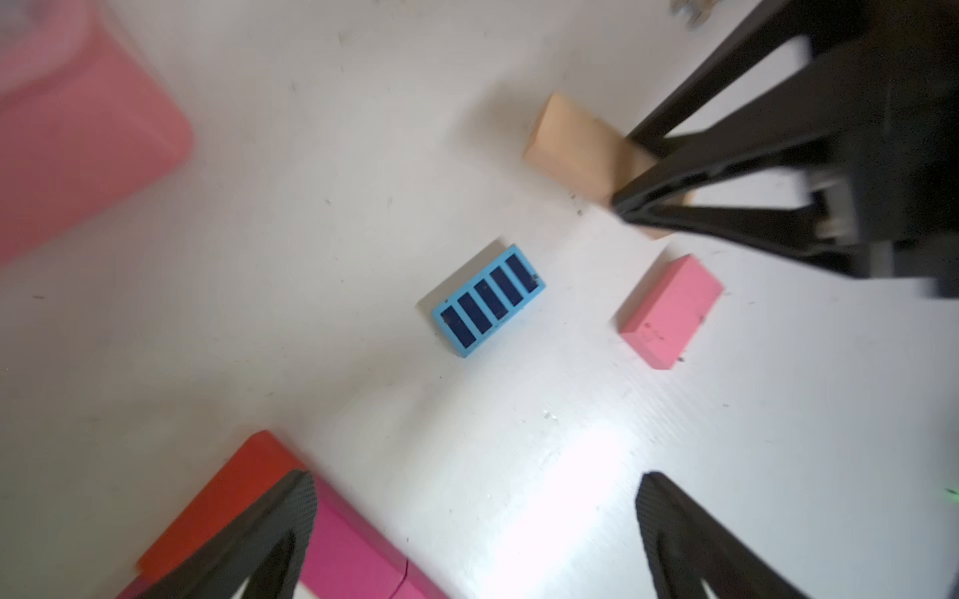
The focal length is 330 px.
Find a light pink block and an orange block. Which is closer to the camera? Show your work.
Light pink block: pixel (661, 329), depth ~ 18.2 cm
Orange block: pixel (261, 460), depth ~ 14.1 cm
Depths: 14.1 < 18.2
Closer: orange block
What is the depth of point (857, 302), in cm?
22.0
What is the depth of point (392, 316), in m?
0.172
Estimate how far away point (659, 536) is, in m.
0.084
